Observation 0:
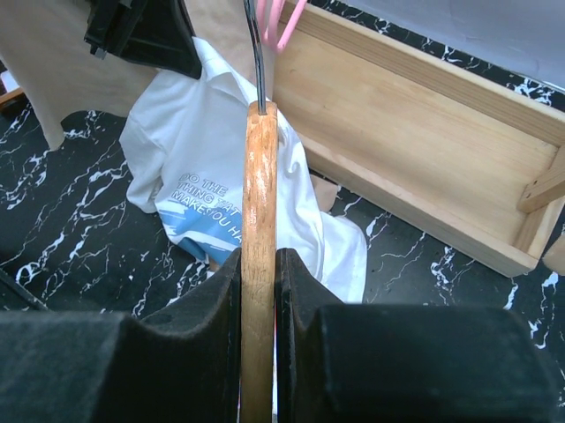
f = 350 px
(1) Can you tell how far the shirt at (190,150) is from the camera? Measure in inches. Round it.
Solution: 16 in
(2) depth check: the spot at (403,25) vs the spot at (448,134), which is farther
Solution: the spot at (403,25)
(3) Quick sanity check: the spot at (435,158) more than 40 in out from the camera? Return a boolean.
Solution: false
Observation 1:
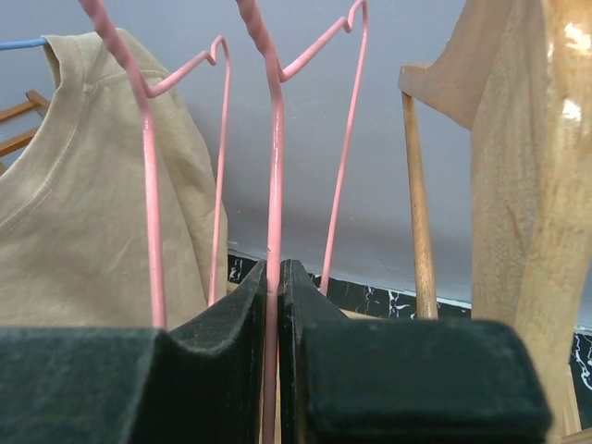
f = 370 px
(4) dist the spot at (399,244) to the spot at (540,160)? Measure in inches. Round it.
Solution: 20 in
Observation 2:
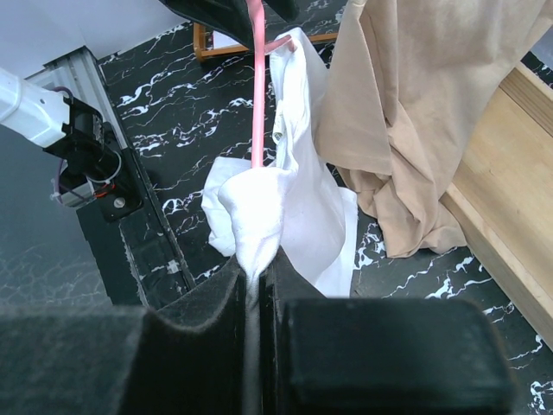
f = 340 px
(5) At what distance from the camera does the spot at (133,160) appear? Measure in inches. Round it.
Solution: 24 in
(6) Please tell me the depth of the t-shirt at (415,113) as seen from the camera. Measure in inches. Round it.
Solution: 18 in
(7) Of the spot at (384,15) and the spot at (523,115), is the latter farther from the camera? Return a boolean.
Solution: true
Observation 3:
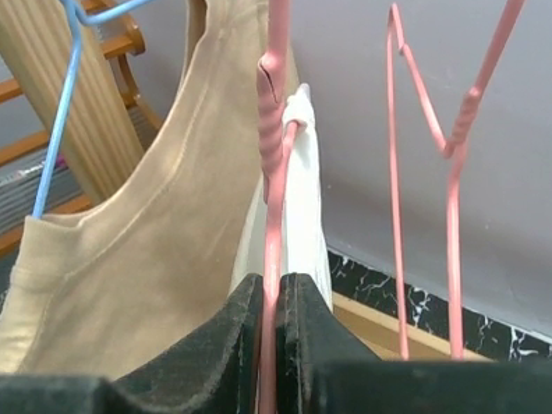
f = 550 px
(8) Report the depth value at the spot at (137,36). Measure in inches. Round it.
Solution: 22 in
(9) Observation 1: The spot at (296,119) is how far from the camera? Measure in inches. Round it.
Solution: 18 in
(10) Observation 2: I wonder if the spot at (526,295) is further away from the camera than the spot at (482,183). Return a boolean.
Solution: false
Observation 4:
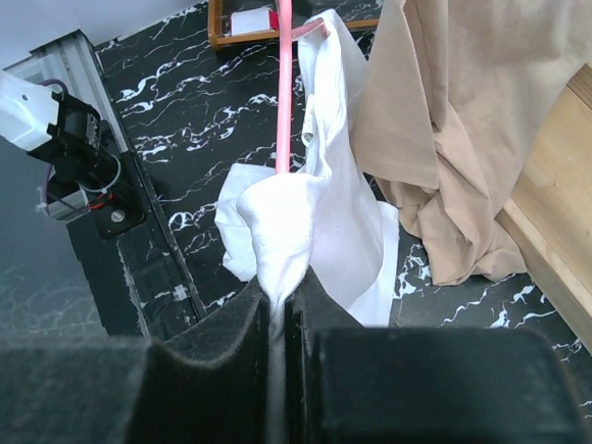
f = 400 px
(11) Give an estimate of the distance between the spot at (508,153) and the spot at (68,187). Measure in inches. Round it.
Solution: 24 in
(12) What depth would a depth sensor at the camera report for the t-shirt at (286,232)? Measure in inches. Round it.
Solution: 5 in
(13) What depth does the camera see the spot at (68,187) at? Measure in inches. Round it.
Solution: 24 in
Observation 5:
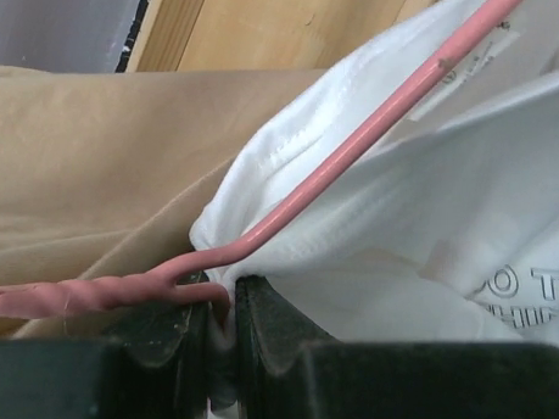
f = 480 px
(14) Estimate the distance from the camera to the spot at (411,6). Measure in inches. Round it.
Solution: 11 in
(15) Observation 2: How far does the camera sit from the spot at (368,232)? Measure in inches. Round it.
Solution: 20 in
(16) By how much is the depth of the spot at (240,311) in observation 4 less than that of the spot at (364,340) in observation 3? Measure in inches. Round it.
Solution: 21 in
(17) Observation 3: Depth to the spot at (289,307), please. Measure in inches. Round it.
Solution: 5 in
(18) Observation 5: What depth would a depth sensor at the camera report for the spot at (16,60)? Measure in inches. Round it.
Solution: 18 in
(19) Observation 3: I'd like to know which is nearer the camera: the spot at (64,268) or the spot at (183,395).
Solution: the spot at (183,395)
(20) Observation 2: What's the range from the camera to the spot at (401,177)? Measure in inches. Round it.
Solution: 18 in
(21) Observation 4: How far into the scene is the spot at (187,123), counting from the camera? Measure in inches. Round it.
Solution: 25 in
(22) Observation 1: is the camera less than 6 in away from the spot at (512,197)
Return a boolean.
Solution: true
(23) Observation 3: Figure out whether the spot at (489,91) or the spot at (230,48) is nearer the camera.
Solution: the spot at (230,48)
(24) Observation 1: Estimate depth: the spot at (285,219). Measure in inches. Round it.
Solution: 23 in
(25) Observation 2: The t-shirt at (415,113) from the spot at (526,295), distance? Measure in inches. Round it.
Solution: 11 in
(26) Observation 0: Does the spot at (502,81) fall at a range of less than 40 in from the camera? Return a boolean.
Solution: true
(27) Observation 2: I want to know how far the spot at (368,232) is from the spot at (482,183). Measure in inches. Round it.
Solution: 8 in
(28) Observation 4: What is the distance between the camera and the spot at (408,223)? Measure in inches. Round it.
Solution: 21 in
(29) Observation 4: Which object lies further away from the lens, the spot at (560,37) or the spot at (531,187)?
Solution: the spot at (531,187)
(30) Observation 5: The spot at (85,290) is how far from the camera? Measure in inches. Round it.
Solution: 4 in
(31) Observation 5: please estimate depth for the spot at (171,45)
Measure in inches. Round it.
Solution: 17 in
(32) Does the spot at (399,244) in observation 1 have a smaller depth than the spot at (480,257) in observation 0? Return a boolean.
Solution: false
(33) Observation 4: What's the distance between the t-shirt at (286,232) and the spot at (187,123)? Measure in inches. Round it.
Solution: 22 in
